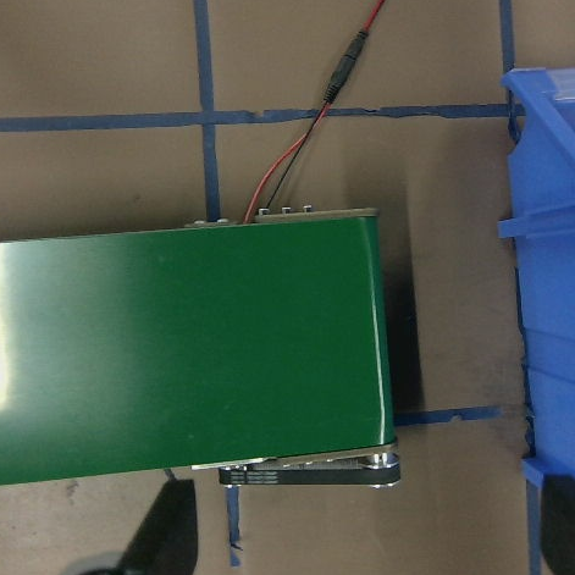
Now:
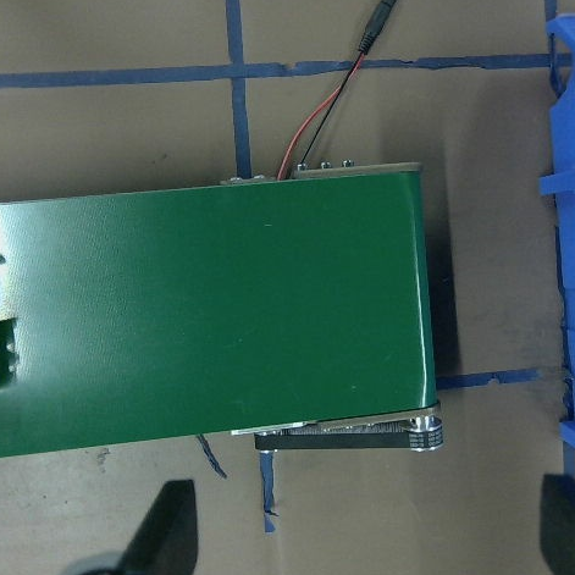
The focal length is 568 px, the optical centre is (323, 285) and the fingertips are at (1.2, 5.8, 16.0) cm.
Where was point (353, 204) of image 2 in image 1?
[312, 248]
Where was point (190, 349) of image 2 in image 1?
[159, 385]
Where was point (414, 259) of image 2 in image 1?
[371, 300]
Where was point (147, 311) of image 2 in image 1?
[117, 350]
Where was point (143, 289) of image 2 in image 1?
[114, 328]
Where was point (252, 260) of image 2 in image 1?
[217, 300]
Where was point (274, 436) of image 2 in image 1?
[237, 471]
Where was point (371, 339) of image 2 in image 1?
[331, 377]
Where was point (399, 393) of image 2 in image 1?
[358, 430]
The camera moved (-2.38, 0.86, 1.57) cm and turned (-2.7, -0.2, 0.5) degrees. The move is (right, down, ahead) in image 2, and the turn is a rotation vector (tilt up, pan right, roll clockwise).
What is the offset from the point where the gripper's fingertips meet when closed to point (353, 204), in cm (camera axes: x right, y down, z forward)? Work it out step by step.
Match in image 1: (312, 248)
Lens distortion: small
Without the rotation = (312, 248) rotated by (2.7, 0.2, -0.5) degrees = (314, 221)
Parallax in x = 314 - 353 = -39 px
Pixels from centre = 314 - 323 = -9 px
Depth = (focal length · move right - pixels from centre · move ahead) / parallax = (568 · (-2.38) - (-9) · 1.57) / (-39) = (-1351.84 - (-14.13)) / (-39) = -1337.71 / (-39) = 34.3 cm
Right of the camera = (x - centre x) · depth / focal length = (353 - 323) · 34.3 / 568 = 1.8 cm
Down from the camera = (y - centre y) · depth / focal length = (204 - 285) · 34.3 / 568 = -4.9 cm
Offset = (right, down, depth) - fingertips = (1.8, -4.9, 34.3) - (1.2, 5.8, 16.0) = (0.6, -10.7, 18.3) cm
Is that point where the fingertips would close? no
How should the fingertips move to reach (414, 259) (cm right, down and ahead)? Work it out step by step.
Match in image 1: (371, 300)
Lens distortion: small
Without the rotation = (371, 300) rotated by (2.7, 0.2, -0.5) degrees = (373, 273)
Parallax in x = 373 - 414 = -41 px
Pixels from centre = 373 - 323 = 50 px
Depth = (focal length · move right - pixels from centre · move ahead) / parallax = (568 · (-2.38) - 50 · 1.57) / (-41) = (-1351.84 - 78.5) / (-41) = -1430.34 / (-41) = 34.9 cm
Right of the camera = (x - centre x) · depth / focal length = (414 - 323) · 34.9 / 568 = 5.6 cm
Down from the camera = (y - centre y) · depth / focal length = (259 - 285) · 34.9 / 568 = -1.6 cm
Offset = (right, down, depth) - fingertips = (5.6, -1.6, 34.9) - (1.2, 5.8, 16.0) = (4.4, -7.4, 18.9) cm
Is that point where the fingertips would close? no
